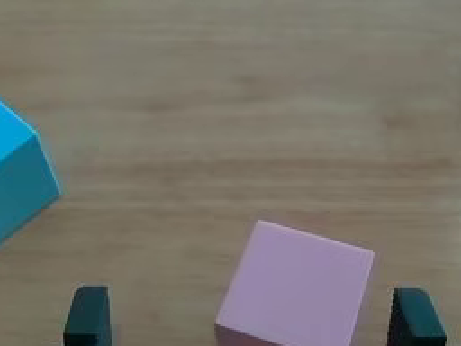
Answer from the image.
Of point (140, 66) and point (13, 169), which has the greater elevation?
point (13, 169)
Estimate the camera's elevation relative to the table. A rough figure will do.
7 inches
